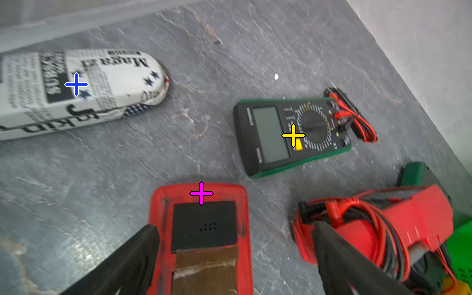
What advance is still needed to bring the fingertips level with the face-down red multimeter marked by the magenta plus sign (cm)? 4.7
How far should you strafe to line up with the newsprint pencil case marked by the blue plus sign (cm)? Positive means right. -12.7
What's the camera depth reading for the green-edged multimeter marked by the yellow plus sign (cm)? 20.6
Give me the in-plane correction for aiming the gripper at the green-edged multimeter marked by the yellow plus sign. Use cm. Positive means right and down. [7.2, -0.1]
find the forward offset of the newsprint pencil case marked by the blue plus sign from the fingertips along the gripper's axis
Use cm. 7.4
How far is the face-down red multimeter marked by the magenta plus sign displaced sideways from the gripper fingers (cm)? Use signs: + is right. -3.0
